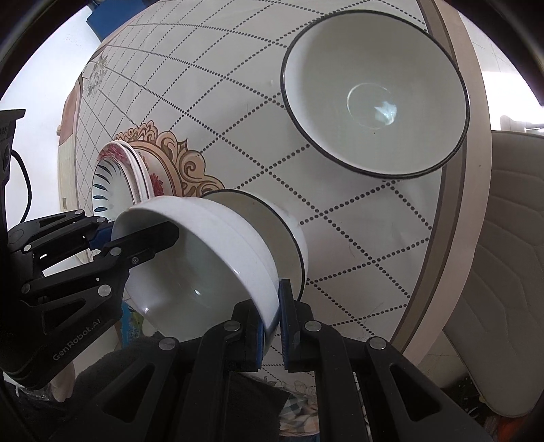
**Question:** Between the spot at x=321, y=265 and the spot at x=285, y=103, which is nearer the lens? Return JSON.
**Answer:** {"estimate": "spot at x=285, y=103"}

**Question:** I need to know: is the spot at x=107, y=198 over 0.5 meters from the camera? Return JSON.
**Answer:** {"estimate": false}

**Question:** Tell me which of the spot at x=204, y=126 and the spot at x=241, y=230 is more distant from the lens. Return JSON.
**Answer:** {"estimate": "spot at x=204, y=126"}

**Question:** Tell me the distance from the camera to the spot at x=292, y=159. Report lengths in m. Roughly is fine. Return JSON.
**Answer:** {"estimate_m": 0.17}

